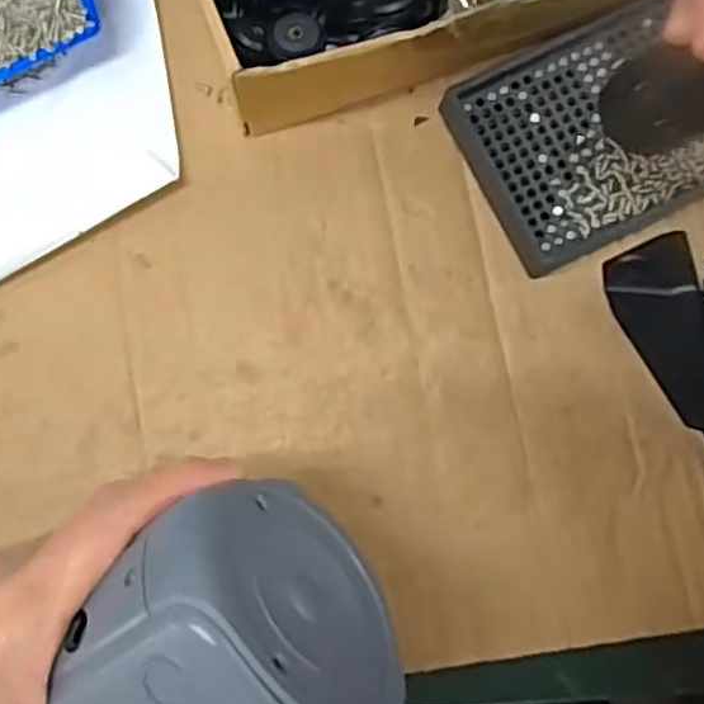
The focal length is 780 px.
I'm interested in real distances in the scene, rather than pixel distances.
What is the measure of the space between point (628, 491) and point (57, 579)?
0.778ft

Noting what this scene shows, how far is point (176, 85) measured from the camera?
351 mm

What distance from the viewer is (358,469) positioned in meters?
0.350

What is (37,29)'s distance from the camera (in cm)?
32.0

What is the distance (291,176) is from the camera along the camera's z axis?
356 millimetres

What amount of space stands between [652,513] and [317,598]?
177 millimetres

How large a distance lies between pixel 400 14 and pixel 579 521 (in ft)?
0.733

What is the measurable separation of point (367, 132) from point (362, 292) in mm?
75

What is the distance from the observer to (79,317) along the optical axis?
34.7 centimetres

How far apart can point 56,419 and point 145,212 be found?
10.1 centimetres

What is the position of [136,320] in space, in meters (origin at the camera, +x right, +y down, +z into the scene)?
(-0.098, -0.014, 0.349)

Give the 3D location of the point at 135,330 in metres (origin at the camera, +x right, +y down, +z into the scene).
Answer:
(-0.098, -0.010, 0.349)

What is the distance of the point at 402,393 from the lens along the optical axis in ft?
1.163

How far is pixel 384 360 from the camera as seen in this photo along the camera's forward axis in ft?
1.164

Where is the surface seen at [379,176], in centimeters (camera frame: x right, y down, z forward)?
(1.3, -8.0, 35.6)

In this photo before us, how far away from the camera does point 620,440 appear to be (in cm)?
35.3

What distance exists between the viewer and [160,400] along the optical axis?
34.9 cm

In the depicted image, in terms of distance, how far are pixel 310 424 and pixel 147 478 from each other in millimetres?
124
